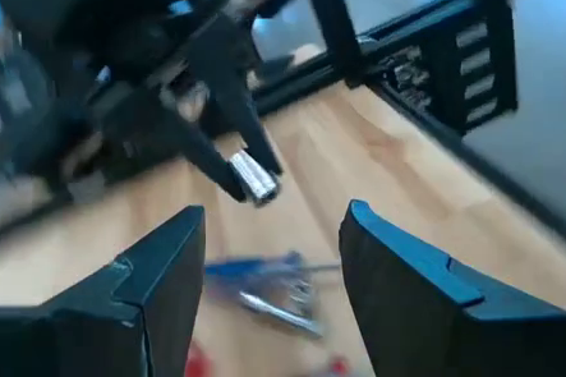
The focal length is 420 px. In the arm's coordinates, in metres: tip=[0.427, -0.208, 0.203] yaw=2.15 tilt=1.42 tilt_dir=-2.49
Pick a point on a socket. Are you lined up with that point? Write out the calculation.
Socket: pixel (256, 178)
Where the gripper would land if lowered straight down: below the picture
Offset right in the picture ≈ -0.018 m
Offset up in the picture ≈ 0.075 m
Picture right, in the arm's axes = (cos(yaw), sin(yaw)) = (cos(2.15), sin(2.15)) = (-0.547, 0.837)
Picture up, in the arm's axes = (-sin(yaw), cos(yaw)) = (-0.837, -0.547)
Move = offset right × picture right + offset up × picture up = -0.018 × (-0.547, 0.837) + 0.075 × (-0.837, -0.547) = (-0.053, -0.056) m
New position = tip + move = (0.427, -0.208) + (-0.053, -0.056) = (0.374, -0.264) m
Length of the move = √((-0.053)² + (-0.056)²) = 0.077 m
Lined up (within 0.02 m)? 0.077 ≥ 0.02, so no
